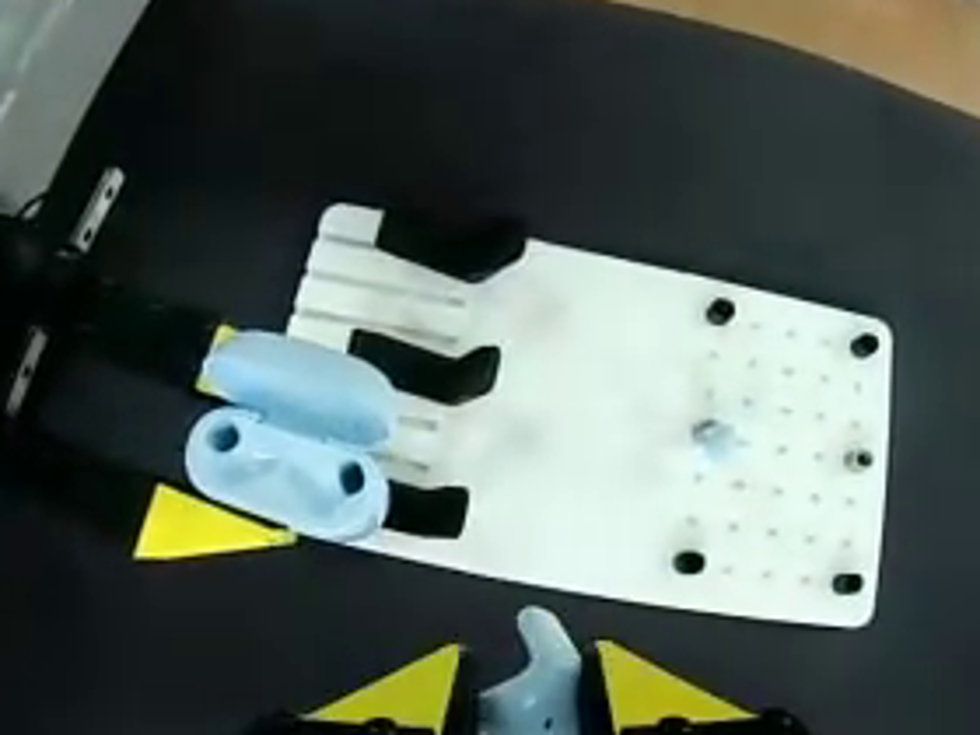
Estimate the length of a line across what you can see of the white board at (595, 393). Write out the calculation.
Real size ≈ 15.8 cm
Opposite edges: (558, 591), (621, 261)
Size in pixels = √((621 - 558)² + (591 - 261)²) = 336 px
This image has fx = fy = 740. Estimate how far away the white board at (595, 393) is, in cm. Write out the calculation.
Distance from the camera = focal length · real size / size in pixels = 740 · 15.8 / 336 = 34.8 cm
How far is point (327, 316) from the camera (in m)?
0.332
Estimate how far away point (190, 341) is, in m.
0.177
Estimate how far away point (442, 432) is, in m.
0.324
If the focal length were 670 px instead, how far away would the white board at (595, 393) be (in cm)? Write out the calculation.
Distance from the camera = focal length · real size / size in pixels = 670 · 15.8 / 336 = 31.5 cm
